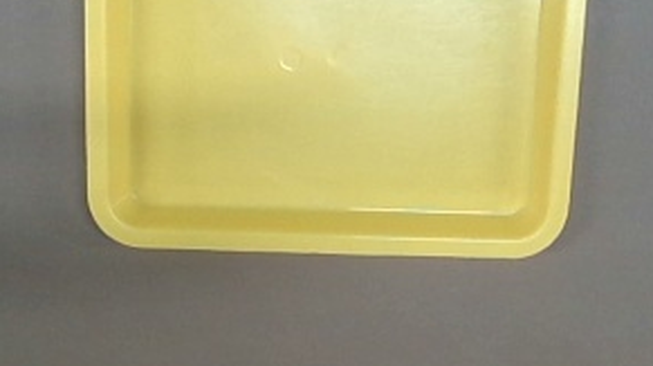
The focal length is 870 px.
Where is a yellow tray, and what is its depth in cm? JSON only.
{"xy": [335, 46], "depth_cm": 60.8}
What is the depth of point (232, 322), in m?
0.643
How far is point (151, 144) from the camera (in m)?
0.621
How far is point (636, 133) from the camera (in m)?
0.617
